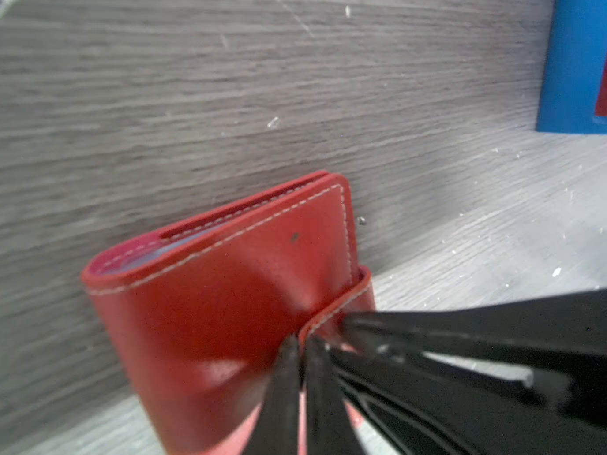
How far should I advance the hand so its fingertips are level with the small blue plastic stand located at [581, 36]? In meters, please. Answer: 0.102 m.
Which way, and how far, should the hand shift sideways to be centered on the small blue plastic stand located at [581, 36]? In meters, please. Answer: 0.144 m to the right.
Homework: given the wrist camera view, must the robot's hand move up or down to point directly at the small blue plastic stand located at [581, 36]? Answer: Up.
